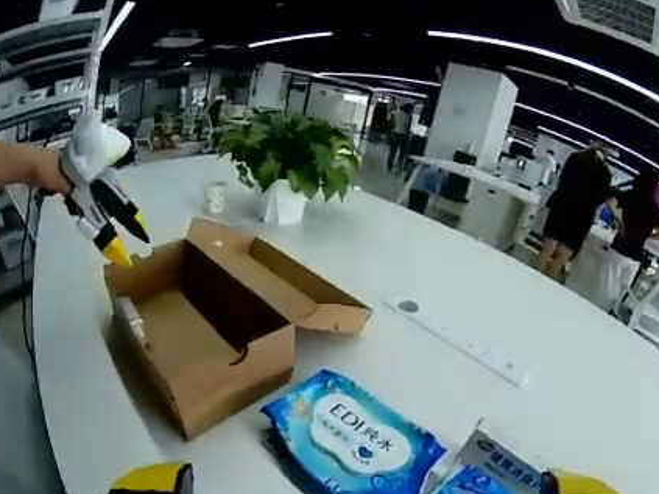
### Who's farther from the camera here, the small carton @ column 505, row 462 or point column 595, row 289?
Point column 595, row 289

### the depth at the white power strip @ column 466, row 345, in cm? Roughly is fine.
Approx. 50 centimetres

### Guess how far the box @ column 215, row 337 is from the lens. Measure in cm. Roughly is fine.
Approx. 44 centimetres

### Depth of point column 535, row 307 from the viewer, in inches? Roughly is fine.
Approx. 26 inches

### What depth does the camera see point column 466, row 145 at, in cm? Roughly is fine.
Approx. 518 centimetres

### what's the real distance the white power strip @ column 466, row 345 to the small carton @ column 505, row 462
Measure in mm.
Approx. 266 millimetres

